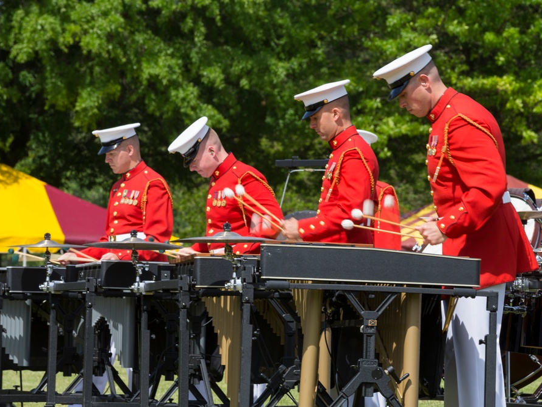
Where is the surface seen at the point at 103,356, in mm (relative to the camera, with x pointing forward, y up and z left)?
(14773, -1214, 1325)

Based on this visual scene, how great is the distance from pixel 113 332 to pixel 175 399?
16.0 ft

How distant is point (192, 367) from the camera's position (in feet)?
40.5

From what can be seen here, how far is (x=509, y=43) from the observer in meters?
33.9

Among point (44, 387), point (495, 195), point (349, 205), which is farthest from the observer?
point (44, 387)

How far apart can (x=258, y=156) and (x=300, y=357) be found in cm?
2735

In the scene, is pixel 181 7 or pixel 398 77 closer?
pixel 398 77

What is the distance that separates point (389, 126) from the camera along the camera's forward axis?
110 ft

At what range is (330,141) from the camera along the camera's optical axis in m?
10.8

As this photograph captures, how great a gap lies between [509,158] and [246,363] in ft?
99.4

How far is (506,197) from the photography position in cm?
896

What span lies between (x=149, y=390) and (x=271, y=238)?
2.77m

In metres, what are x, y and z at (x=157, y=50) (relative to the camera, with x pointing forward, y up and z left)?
(32.75, 2.68, 1.99)

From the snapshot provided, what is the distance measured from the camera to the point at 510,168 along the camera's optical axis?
3825 cm

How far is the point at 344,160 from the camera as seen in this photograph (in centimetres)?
1035

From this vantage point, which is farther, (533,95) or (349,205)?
(533,95)

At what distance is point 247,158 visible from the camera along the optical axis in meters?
38.2

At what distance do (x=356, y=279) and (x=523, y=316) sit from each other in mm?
4952

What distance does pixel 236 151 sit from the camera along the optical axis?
38031 millimetres

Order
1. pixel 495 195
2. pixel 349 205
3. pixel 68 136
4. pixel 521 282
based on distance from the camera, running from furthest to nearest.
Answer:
pixel 68 136
pixel 521 282
pixel 349 205
pixel 495 195

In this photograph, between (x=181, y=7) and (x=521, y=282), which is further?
(x=181, y=7)

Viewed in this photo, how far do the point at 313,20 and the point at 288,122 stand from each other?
2576mm

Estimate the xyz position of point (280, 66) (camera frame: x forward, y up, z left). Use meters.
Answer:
(34.09, 2.51, -0.18)
